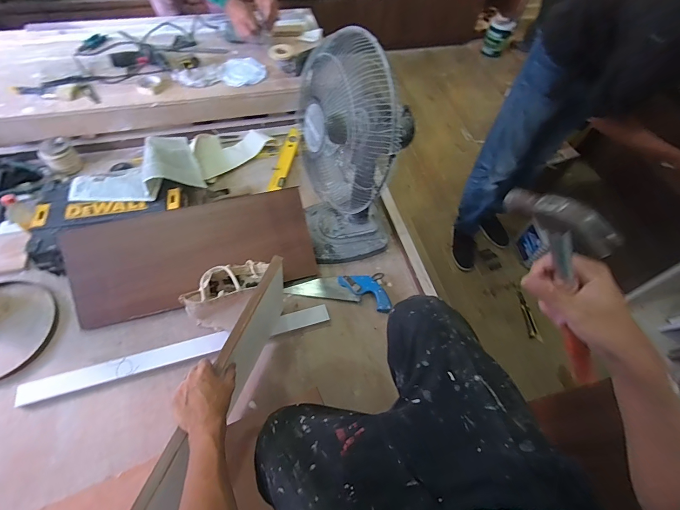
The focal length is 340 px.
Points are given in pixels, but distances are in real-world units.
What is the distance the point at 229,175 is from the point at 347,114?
28.13 inches

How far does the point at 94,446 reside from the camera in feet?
2.737

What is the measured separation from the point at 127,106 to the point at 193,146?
279mm

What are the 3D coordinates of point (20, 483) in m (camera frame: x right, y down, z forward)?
(-0.743, 0.531, 0.799)

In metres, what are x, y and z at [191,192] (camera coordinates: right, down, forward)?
(-0.528, -0.223, 1.222)

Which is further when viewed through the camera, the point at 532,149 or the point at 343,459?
the point at 532,149

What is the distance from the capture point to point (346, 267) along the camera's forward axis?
1.161 m

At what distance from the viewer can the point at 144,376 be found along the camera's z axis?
0.901 meters

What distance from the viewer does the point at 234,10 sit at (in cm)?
132.2

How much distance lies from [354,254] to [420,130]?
4.302ft

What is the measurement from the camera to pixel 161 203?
1107 millimetres

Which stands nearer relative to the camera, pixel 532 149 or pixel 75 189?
pixel 75 189

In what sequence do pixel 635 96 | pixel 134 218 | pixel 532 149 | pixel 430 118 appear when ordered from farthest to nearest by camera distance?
pixel 430 118 → pixel 532 149 → pixel 134 218 → pixel 635 96

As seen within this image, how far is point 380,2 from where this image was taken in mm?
2250

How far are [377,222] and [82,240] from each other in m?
0.913

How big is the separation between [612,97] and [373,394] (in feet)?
3.161

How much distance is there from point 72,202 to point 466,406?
123.0 centimetres

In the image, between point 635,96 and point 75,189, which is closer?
point 635,96

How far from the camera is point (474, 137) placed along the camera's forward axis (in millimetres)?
2145

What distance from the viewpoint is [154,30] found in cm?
140.7

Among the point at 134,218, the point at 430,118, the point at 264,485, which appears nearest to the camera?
the point at 264,485

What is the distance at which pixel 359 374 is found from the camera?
979 millimetres

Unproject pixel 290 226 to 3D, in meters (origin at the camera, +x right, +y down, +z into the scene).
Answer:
(-0.156, -0.090, 1.079)
